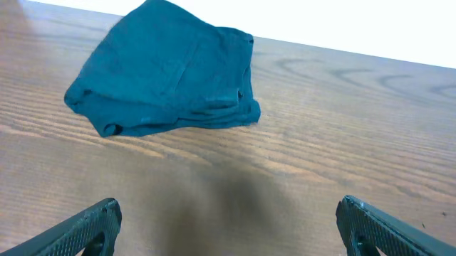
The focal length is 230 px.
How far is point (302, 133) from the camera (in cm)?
34.2
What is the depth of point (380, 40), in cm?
49.1
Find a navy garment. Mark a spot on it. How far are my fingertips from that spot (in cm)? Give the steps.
Where the fingertips would meet: at (227, 210), depth ≈ 9.5 cm
Navy garment: at (162, 82), depth ≈ 33.7 cm
Forward = object depth - fingertip depth = 33.7 - 9.5 = 24.2 cm
Right of the fingertips ≈ -9.8 cm
Down from the fingertips ≈ -10.2 cm
Straight-line distance = √(forward² + right² + down²) = √(24.2² + (-9.8)² + (-10.2)²) = 28.0 cm
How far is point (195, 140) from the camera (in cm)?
31.1
